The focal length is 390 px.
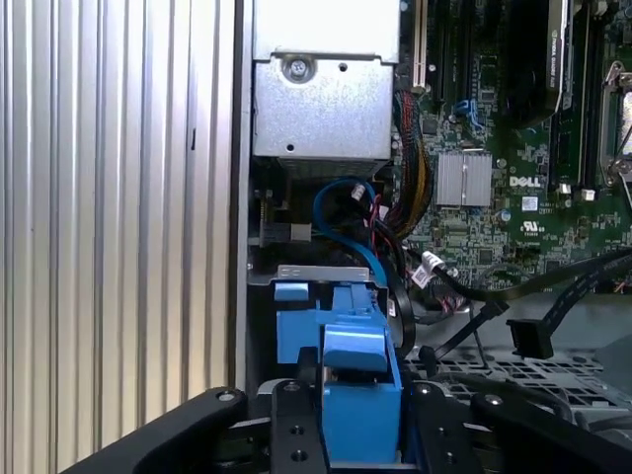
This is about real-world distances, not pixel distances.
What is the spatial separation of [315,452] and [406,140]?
0.669 feet

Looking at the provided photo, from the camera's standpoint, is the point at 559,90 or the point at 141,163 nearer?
the point at 559,90

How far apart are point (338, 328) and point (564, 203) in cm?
28.0

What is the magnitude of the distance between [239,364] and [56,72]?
31.7cm

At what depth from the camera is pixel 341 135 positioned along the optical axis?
176 millimetres

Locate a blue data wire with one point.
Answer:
[319, 210]

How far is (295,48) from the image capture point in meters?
0.173

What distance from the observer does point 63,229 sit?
33.7cm

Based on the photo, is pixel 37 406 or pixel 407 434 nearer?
pixel 407 434

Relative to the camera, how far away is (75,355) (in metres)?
0.343

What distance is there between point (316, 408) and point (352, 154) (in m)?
0.112

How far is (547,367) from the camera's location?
322 mm

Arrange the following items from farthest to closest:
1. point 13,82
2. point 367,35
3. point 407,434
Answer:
1. point 13,82
2. point 367,35
3. point 407,434

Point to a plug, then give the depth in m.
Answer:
(532,341), 0.145 m

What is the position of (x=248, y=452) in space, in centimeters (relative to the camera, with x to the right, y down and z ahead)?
(-1.8, 5.7, 10.4)

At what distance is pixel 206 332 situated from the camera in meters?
0.346

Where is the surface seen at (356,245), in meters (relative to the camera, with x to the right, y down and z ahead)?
(0.025, 0.003, 0.243)

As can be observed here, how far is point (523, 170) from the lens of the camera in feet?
1.056

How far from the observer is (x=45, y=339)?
34.0cm

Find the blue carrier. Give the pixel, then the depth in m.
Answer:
(357,379), 0.117 m
